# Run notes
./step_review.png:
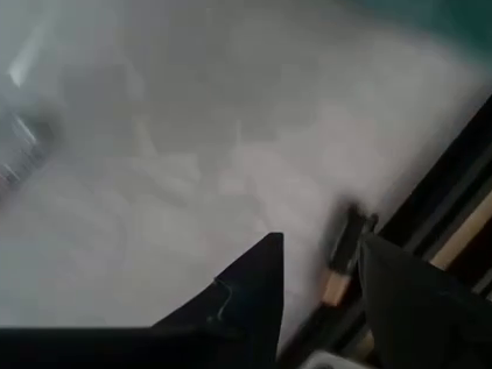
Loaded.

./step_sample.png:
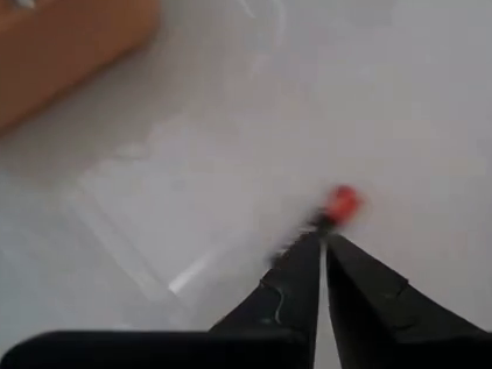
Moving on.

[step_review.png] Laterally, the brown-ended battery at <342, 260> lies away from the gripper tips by 17 mm to the right.
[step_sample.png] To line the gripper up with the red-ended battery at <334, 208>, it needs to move 12 mm to the right.
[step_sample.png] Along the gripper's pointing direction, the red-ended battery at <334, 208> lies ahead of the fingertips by 62 mm.
